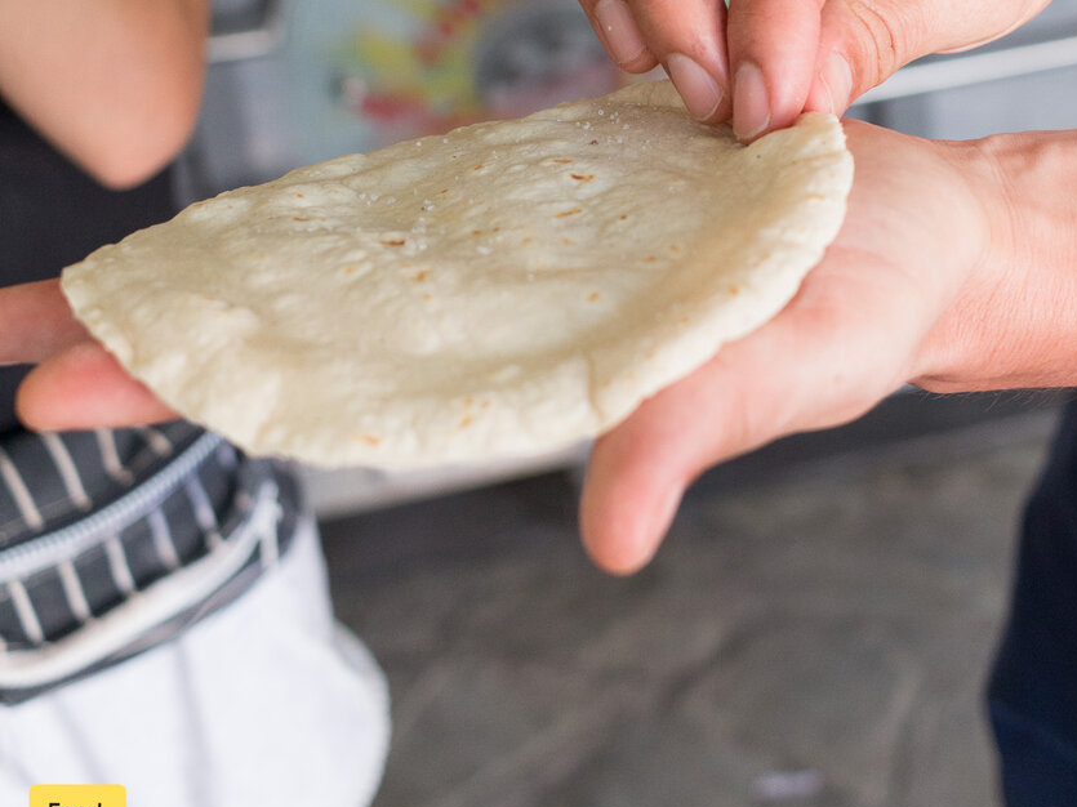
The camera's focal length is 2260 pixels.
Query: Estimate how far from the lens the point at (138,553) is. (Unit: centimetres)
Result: 55.5 cm
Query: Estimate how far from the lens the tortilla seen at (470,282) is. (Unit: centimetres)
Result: 43.8 cm
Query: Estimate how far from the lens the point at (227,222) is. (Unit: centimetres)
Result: 46.6 cm
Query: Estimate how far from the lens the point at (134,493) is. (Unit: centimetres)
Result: 55.0 cm
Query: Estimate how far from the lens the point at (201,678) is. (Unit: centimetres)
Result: 57.4 cm
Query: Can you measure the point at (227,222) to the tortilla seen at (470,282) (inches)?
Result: 2.4 in
